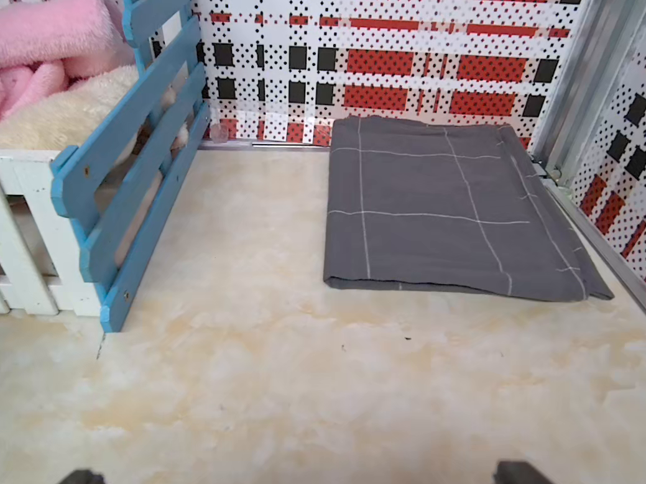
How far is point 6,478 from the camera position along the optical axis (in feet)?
0.58

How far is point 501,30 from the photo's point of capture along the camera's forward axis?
0.44 m

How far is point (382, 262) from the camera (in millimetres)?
287

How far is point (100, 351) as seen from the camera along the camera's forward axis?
23.4cm

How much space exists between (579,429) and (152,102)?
1.041 ft

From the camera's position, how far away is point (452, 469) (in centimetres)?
20.1

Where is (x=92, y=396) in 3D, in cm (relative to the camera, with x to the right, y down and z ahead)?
(-12.4, 7.7, 21.2)

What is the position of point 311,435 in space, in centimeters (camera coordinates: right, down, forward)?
(-0.7, 9.2, 20.7)

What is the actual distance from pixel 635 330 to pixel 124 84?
0.37 m

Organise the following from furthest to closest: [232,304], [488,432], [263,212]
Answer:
1. [263,212]
2. [232,304]
3. [488,432]

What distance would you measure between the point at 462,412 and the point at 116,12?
33.0 cm

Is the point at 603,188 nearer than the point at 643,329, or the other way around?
the point at 643,329

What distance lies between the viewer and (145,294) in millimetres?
271

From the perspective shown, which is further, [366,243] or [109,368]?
[366,243]

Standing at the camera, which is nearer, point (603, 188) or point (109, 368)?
point (109, 368)

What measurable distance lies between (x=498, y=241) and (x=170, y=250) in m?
0.24

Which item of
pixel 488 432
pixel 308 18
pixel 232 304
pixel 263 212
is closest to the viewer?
pixel 488 432

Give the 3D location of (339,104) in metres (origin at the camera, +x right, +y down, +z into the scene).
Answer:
(0.016, -0.140, 0.469)

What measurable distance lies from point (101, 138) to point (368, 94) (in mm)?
313

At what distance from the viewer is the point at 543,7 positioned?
427 mm

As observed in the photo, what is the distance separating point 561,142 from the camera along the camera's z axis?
0.47 m

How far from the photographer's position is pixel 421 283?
0.905 feet

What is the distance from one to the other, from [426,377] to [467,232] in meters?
0.12
